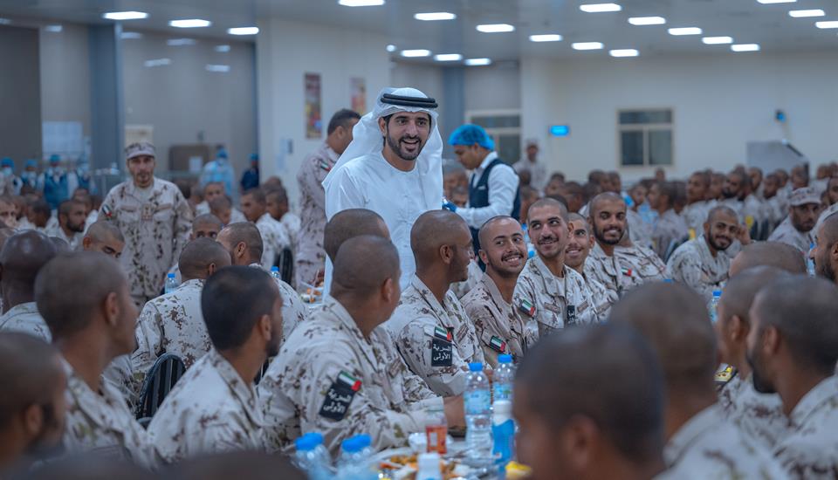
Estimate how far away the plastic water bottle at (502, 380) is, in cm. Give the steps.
Opposite edges: (506, 353), (500, 400)
Actual span ~ 18.1 cm
Span in the image = sqrt((506 - 500)**2 + (400 - 353)**2) = 47 px
Focal length ~ 1020 px
Depth = focal length * actual span / span in the image = 1020 * 18.1 / 47 = 392.8 cm
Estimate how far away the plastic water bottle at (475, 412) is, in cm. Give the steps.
Opposite edges: (477, 362), (479, 462)
Actual span ~ 34.0 cm
Span in the image = sqrt((479 - 477)**2 + (462 - 362)**2) = 100 px
Depth = focal length * actual span / span in the image = 1020 * 34.0 / 100 = 346.8 cm
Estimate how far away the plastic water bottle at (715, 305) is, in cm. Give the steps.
Opposite edges: (718, 288), (712, 322)
Actual span ~ 20.0 cm
Span in the image = sqrt((718 - 712)**2 + (322 - 288)**2) = 35 px
Depth = focal length * actual span / span in the image = 1020 * 20.0 / 35 = 582.9 cm
